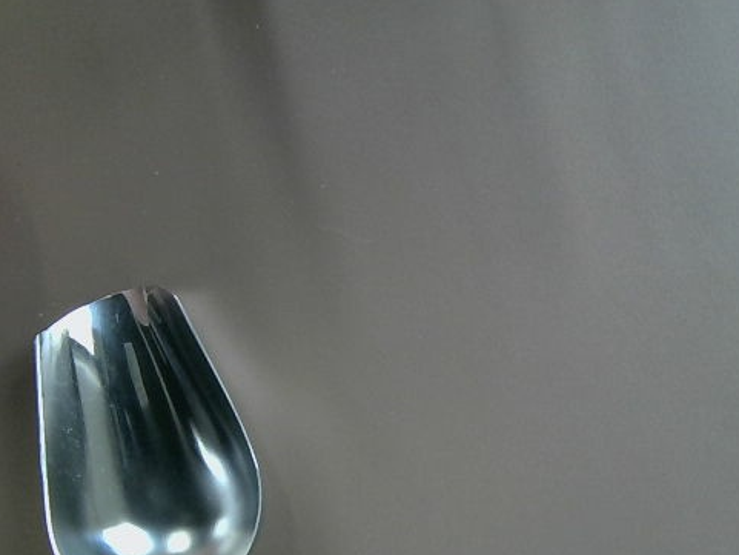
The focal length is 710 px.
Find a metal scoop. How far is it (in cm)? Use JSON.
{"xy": [148, 461], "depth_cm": 33.3}
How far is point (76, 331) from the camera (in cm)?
34.0
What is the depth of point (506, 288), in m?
0.351
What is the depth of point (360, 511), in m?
0.358
